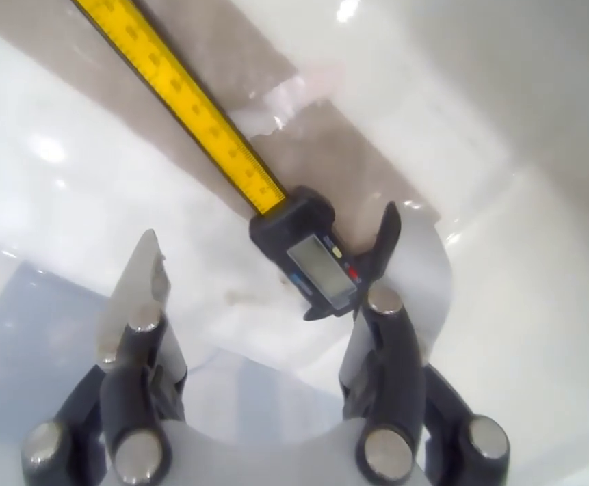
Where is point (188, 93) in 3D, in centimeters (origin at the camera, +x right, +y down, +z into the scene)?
(-3.7, -5.2, 11.1)

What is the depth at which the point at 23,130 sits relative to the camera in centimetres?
11.8

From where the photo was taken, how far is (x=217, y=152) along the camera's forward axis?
0.405 ft

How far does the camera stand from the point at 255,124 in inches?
5.06

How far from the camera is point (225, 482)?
5.6 centimetres

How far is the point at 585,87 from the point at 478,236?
0.078 metres

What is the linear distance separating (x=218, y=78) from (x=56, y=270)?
122 millimetres

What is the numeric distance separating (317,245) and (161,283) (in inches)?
2.63

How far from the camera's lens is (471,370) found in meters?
0.246

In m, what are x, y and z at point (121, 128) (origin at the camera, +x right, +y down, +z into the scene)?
(-0.068, -0.045, 0.123)

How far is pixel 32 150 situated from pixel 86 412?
4.30 inches

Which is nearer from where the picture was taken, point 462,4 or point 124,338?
point 124,338

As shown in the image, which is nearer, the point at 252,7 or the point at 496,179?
the point at 252,7

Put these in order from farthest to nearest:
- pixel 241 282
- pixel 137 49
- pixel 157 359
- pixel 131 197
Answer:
pixel 241 282 > pixel 131 197 > pixel 137 49 > pixel 157 359

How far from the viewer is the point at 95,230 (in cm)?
14.5

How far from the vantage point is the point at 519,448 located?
0.334 metres

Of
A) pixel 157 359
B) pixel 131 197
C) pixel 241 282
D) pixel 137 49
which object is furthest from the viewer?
pixel 241 282

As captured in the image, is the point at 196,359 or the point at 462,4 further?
the point at 196,359

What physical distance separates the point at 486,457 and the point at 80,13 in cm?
16.7

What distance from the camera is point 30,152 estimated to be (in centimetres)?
12.2

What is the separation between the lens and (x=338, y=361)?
0.220 metres

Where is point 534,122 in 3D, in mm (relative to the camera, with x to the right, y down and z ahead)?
(104, -52, 144)

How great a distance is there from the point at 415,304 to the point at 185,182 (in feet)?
0.334
